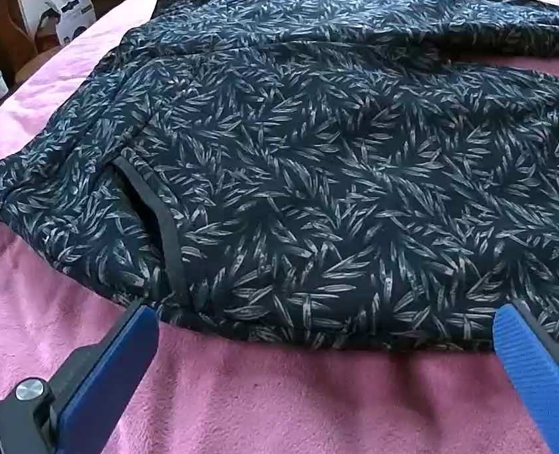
distance from camera to the pink bed at 325,444	13.4 cm
the point at 267,336 range from camera	15.9 cm
the point at 116,69–the pink bed at 325,444 distance	32.9 cm
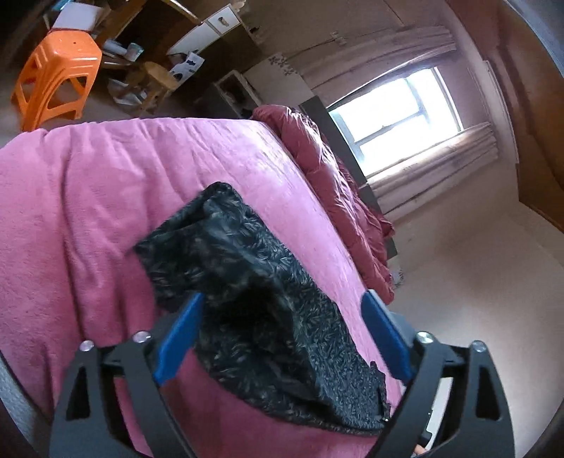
distance from camera to the point at 417,114	187.2 cm
the point at 257,171 range from camera	45.5 cm
the point at 378,252–the point at 362,204 distance	47.0 cm
